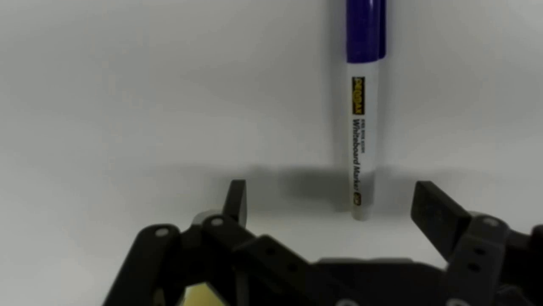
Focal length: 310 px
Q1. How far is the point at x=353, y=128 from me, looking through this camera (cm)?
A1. 17 centimetres

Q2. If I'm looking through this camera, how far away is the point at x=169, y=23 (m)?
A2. 0.16 metres

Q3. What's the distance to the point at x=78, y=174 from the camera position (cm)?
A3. 19 centimetres

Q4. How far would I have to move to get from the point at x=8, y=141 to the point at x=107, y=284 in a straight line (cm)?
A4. 12 centimetres

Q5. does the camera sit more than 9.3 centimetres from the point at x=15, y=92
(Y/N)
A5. Y

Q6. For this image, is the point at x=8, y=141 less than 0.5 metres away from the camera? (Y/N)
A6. Y

